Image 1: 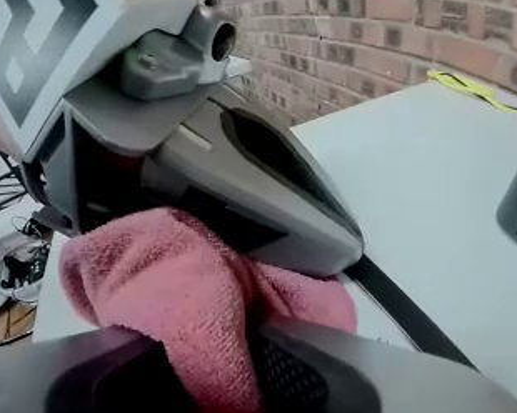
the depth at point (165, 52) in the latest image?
9.0cm.
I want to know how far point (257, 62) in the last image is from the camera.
103.4cm.
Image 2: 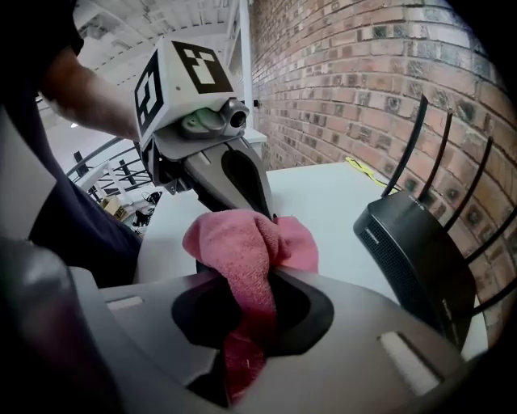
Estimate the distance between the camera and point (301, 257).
11.9cm.
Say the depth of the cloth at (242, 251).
8.0cm.
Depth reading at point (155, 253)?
13.7cm.
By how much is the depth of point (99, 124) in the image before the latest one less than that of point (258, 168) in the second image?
7.4cm.
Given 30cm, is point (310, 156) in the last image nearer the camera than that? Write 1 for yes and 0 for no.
0
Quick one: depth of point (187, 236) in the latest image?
10.6cm.
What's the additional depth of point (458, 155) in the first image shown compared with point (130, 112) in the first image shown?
11.9cm.
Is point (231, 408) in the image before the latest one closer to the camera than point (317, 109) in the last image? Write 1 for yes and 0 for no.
1
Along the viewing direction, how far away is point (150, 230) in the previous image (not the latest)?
7.4cm.
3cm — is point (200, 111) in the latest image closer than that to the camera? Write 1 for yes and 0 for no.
0
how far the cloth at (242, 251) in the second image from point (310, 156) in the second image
69.3cm.
